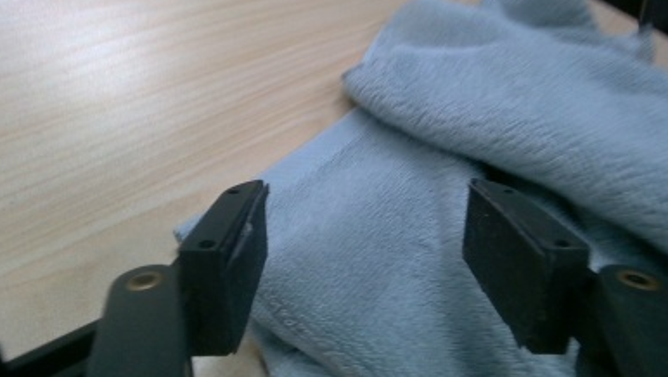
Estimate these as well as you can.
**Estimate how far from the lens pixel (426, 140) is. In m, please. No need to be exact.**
0.19

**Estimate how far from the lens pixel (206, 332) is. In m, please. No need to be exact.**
0.07

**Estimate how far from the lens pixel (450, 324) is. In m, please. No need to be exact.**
0.14

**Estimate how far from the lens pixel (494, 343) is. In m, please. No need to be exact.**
0.12

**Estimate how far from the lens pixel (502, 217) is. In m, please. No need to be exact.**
0.09

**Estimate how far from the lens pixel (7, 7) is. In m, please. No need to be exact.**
0.20

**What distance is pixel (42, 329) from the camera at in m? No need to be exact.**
0.12

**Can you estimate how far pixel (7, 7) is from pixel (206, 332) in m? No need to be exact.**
0.23

